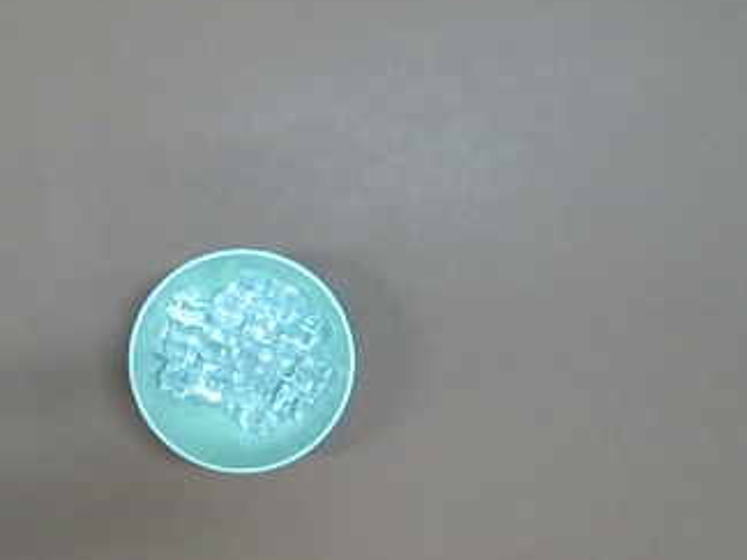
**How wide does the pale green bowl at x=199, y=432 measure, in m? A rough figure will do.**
0.13 meters

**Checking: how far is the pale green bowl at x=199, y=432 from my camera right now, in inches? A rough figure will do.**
22 inches

